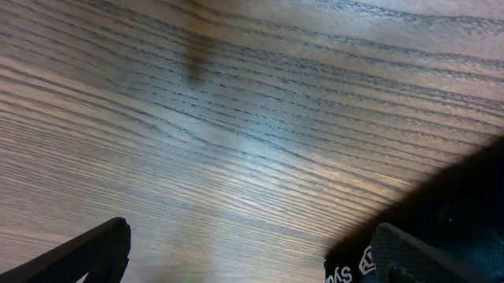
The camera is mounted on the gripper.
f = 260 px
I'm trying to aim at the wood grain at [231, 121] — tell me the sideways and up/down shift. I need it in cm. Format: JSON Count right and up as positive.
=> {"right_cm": -1.0, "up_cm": 2.5}
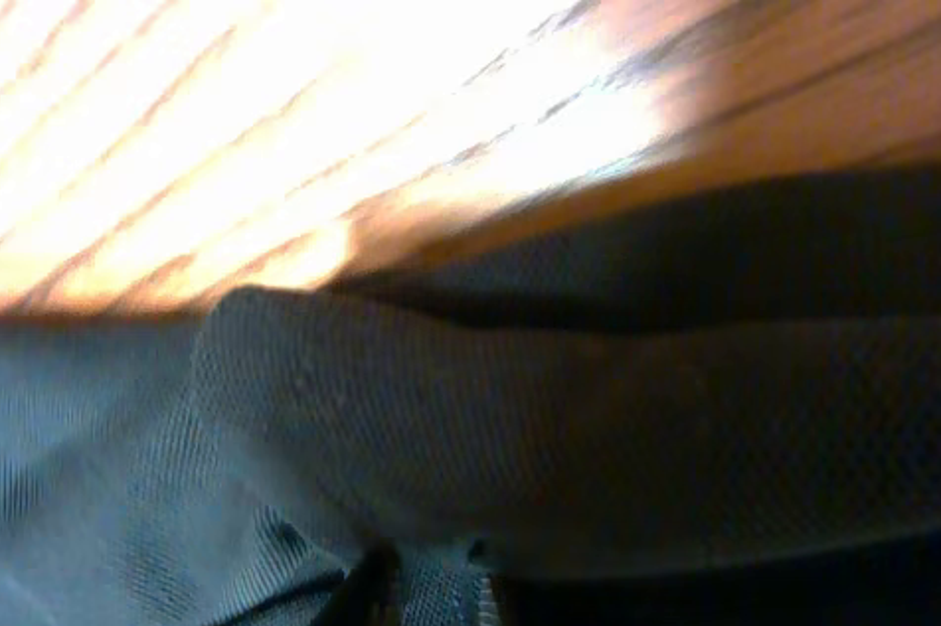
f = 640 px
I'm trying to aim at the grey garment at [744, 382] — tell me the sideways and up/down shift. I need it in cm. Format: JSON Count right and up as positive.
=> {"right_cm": 3.5, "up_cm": 3.8}
